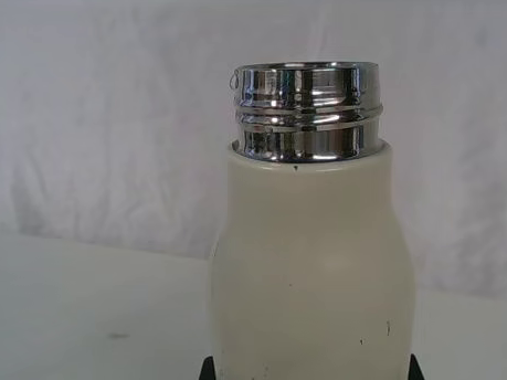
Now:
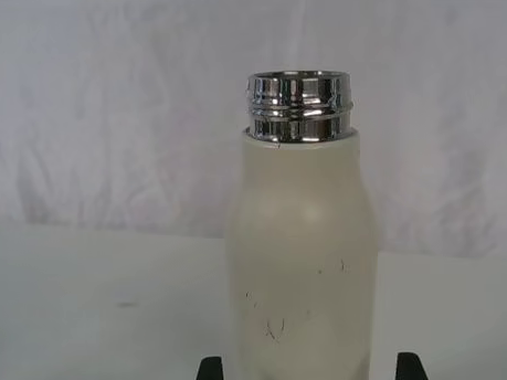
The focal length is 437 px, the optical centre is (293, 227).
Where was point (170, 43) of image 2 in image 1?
[178, 52]
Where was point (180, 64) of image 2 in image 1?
[188, 75]
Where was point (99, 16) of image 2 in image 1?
[104, 19]
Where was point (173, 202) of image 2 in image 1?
[174, 219]
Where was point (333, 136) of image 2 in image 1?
moved
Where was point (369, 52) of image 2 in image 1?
[391, 71]
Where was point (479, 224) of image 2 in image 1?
[501, 260]
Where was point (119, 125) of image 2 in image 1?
[121, 135]
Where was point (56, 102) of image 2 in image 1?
[56, 107]
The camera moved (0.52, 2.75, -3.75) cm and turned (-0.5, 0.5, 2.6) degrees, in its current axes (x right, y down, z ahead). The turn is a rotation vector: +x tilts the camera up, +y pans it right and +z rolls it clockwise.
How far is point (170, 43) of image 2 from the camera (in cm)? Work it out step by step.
Match in image 1: (178, 52)
Lens distortion: small
Corrected for the turn = (178, 52) rotated by (0.5, -0.5, -2.6) degrees = (166, 53)
Shift in y = 53 - 43 = 10 px
Pixels from centre = 53 - 227 = -174 px
Depth = (focal length × move down - pixels from centre × move ahead) / shift = (437 × 2.75 - (-174) × (-3.75)) / 10 = (1201.75 - 652.5) / 10 = 549.25 / 10 = 54.9 cm
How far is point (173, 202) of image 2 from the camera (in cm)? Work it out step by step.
Match in image 1: (174, 219)
Lens distortion: small
Corrected for the turn = (174, 219) rotated by (0.5, -0.5, -2.6) degrees = (170, 221)
Shift in y = 221 - 202 = 19 px
Pixels from centre = 221 - 227 = -6 px
Depth = (focal length × move down - pixels from centre × move ahead) / shift = (437 × 2.75 - (-6) × (-3.75)) / 19 = (1201.75 - 22.5) / 19 = 1179.25 / 19 = 62.1 cm
